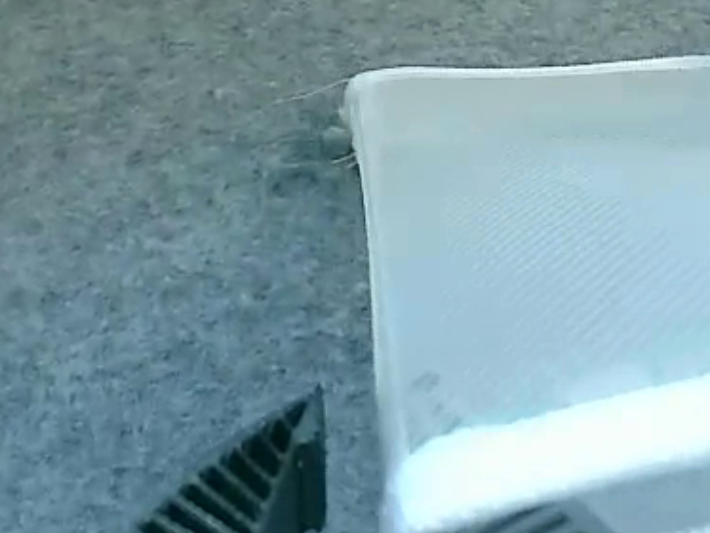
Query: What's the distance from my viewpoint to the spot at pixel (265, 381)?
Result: Roughly 9.1 inches.
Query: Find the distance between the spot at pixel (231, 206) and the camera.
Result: Roughly 10.7 inches.
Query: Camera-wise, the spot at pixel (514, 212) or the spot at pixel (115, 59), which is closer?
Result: The spot at pixel (514, 212).
